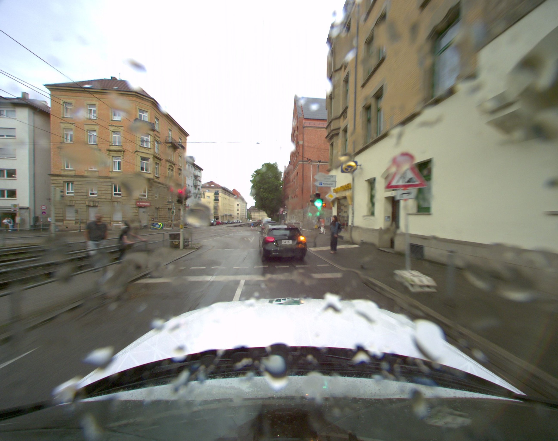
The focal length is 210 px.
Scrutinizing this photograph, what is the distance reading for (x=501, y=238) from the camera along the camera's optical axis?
15.1 feet

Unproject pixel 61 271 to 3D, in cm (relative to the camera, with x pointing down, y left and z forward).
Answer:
(167, 717, 676)

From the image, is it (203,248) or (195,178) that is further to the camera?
(195,178)

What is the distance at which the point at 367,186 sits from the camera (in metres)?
10.7

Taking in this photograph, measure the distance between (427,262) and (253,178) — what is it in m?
70.6

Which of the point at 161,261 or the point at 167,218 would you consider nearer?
the point at 161,261

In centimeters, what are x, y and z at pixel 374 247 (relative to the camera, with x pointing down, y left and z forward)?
(129, -429, 976)

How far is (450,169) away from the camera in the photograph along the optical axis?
232 inches

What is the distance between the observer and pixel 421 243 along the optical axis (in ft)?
22.5

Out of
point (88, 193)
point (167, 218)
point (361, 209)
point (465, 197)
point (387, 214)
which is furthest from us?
point (167, 218)

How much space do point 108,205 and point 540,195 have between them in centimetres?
3974

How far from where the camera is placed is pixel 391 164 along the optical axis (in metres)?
8.67

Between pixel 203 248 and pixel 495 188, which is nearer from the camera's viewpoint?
pixel 495 188

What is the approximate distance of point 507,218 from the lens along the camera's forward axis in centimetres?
450

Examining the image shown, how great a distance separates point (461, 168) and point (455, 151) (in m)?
0.54

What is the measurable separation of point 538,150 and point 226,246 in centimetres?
1246

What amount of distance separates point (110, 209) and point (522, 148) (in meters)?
39.5

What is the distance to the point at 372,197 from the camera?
10.6 meters

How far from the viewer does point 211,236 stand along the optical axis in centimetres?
2019

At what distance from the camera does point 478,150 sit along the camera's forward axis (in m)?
5.11

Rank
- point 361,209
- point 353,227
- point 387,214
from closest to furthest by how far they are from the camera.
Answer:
1. point 387,214
2. point 361,209
3. point 353,227

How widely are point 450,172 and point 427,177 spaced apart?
1.29m

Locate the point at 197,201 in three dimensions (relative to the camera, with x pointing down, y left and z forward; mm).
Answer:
(-5173, 24704, 60307)
